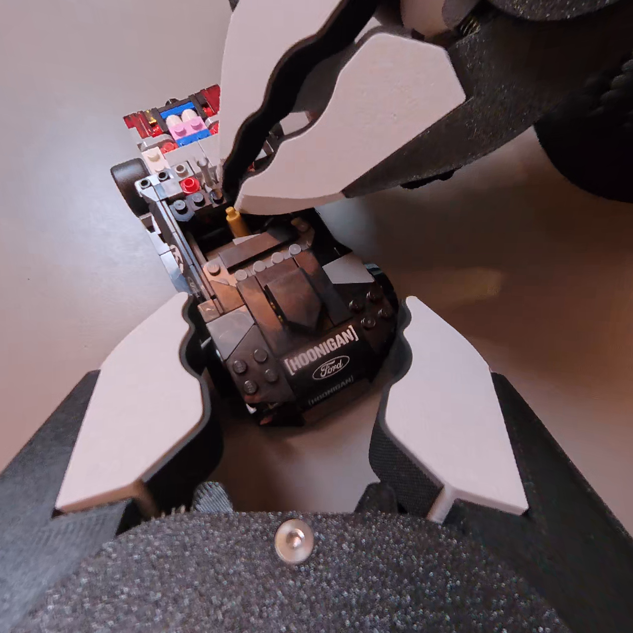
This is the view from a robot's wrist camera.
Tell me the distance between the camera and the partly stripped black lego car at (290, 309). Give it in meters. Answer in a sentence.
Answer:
In camera coordinates, the partly stripped black lego car at (290, 309) has a depth of 0.113 m.
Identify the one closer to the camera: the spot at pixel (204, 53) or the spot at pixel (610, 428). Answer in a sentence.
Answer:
Comparing the spot at pixel (204, 53) with the spot at pixel (610, 428), the nearer to the camera is the spot at pixel (610, 428).
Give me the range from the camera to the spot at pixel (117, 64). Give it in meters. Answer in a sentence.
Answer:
The camera is separated from the spot at pixel (117, 64) by 0.183 m.
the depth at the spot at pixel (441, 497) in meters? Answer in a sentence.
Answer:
The z-distance from the camera to the spot at pixel (441, 497) is 0.062 m.
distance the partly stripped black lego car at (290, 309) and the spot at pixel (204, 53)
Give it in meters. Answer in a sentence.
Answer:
The segment joining the partly stripped black lego car at (290, 309) and the spot at pixel (204, 53) has a length of 0.185 m.
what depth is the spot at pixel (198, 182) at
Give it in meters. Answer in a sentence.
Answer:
The spot at pixel (198, 182) lies at roughly 0.138 m from the camera.
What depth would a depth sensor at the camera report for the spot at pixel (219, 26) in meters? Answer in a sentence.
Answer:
The spot at pixel (219, 26) is at a depth of 0.200 m.
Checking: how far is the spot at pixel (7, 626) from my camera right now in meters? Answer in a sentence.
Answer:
From where the picture was taken, the spot at pixel (7, 626) is about 0.041 m away.
